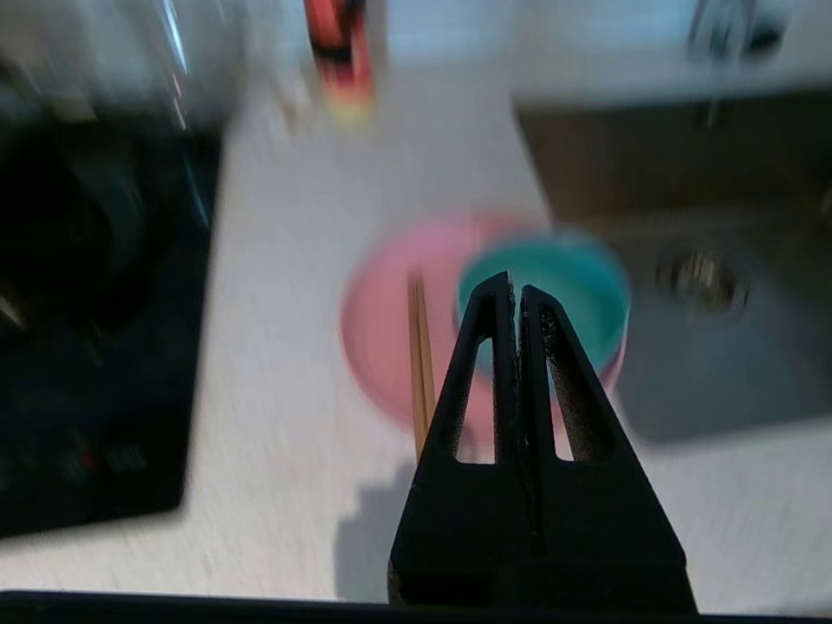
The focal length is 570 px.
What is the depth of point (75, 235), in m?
0.485
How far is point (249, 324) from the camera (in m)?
0.439
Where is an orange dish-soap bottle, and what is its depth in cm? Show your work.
Position in the image: (336, 50)
Endpoints: (315, 62), (368, 57)
Apparent span = √((368 - 315)² + (62 - 57)²) = 53 px
True span ≈ 5.0 cm
Depth = focal length · true span / apparent span = 570 · 5.0 / 53 = 53.8 cm
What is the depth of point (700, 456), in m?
0.375
